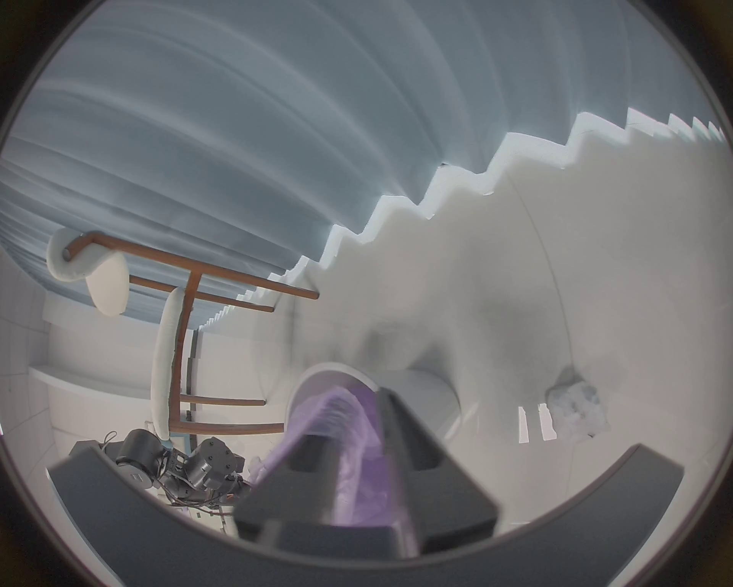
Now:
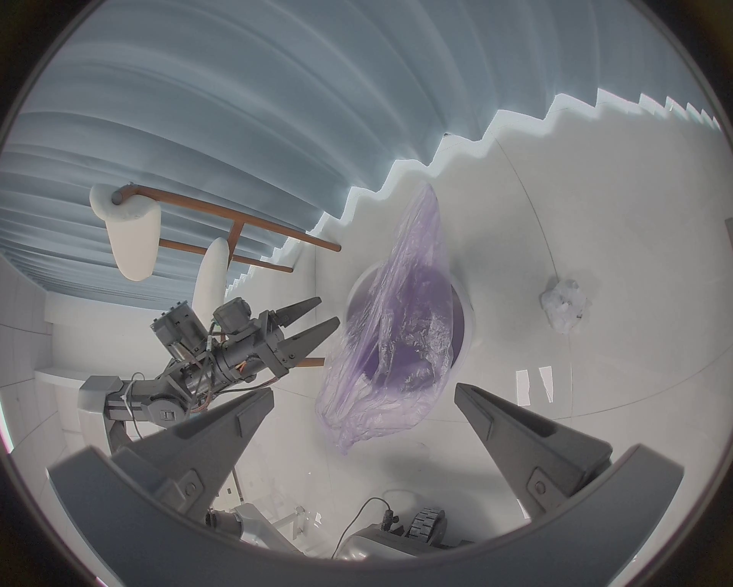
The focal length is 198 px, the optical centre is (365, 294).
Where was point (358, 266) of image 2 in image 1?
[335, 321]
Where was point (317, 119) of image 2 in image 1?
[277, 152]
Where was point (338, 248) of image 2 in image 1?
[316, 295]
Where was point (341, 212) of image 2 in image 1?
[321, 254]
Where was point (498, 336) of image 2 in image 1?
[488, 435]
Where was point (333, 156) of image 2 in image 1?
[301, 195]
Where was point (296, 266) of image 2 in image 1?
[277, 306]
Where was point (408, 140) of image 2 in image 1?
[392, 175]
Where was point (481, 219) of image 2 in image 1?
[482, 280]
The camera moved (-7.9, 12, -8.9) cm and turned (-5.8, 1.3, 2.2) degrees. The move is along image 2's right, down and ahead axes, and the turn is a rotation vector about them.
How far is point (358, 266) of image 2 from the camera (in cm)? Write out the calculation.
In image 1: (335, 321)
Lens distortion: small
Corrected for the turn = (335, 321) rotated by (5.8, -1.3, -2.2) degrees = (331, 302)
Disparity in y = 302 − 266 = 36 px
Pixels from centre = 302 − 294 = 8 px
Depth = (focal length × move down − pixels from centre × move ahead) / disparity = (198 × 12 − 8 × (-8.9)) / 36 = (2376 − (-71.2)) / 36 = 2447.2 / 36 = 68.0 cm
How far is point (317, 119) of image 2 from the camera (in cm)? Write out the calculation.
In image 1: (277, 152)
Lens distortion: too large to triangulate
Estimated depth ≈ 38.2 cm
